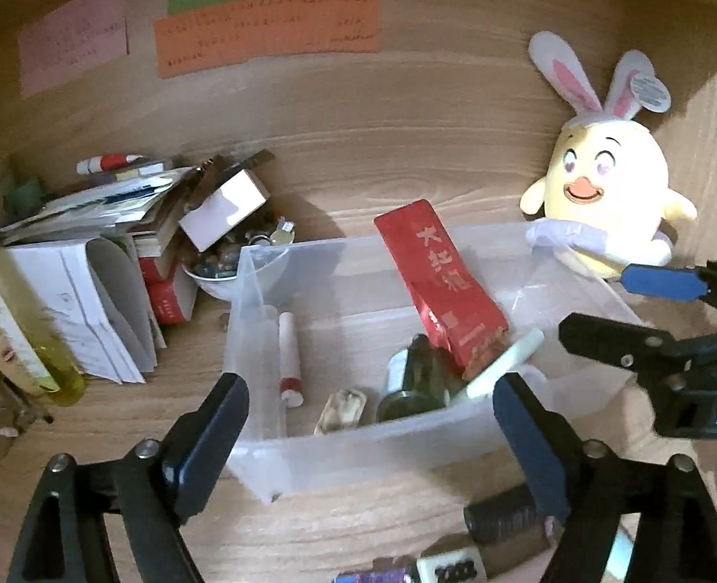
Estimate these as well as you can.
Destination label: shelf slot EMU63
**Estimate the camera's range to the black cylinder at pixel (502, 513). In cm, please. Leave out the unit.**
14.5

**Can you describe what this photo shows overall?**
A translucent plastic bin holding a red packet, a dark bottle and a few other small items sits on a wood-grain surface. A yellow plush toy with bunny ears sits behind it on the right, while papers, books and a bowl of odds and ends are on the left. Black gripper parts reach in from the edges, and paper notes are stuck to the wooden back panel.

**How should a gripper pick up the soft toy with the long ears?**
Gently, around its body

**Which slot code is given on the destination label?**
The destination label gives slot EMU63.

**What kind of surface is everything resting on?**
A light wood-grain surface

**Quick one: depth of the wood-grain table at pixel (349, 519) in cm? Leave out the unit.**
17.3

